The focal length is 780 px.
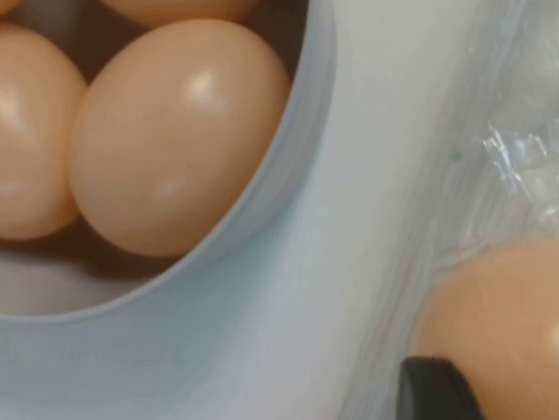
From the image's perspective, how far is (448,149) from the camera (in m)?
0.177

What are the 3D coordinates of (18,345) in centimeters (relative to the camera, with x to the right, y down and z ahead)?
(-7.4, 3.9, 22.3)

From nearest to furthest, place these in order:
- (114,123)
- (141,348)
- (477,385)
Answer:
(477,385) < (114,123) < (141,348)

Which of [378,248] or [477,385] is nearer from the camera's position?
[477,385]

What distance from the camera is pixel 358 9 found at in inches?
7.47

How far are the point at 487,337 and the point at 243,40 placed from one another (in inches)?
3.30

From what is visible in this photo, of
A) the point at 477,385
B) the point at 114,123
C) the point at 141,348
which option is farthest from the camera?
the point at 141,348

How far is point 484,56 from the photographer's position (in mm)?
176

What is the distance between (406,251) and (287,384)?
1.71 inches

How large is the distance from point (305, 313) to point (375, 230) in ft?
0.086

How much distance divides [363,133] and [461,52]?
2.8 cm

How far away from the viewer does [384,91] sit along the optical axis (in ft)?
0.607

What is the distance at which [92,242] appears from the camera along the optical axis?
19.9 cm

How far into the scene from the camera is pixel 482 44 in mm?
177

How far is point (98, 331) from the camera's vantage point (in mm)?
212

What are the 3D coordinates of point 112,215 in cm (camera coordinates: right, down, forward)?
(-3.5, 0.1, 16.4)

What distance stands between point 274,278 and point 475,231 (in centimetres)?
5.0

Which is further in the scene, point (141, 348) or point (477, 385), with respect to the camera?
point (141, 348)

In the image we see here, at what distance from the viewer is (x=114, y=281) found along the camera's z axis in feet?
0.599

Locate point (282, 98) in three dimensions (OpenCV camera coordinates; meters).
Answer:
(0.001, -0.023, 0.166)

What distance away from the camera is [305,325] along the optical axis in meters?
0.187

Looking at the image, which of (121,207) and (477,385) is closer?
(477,385)

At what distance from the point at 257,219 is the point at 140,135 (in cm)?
3.1
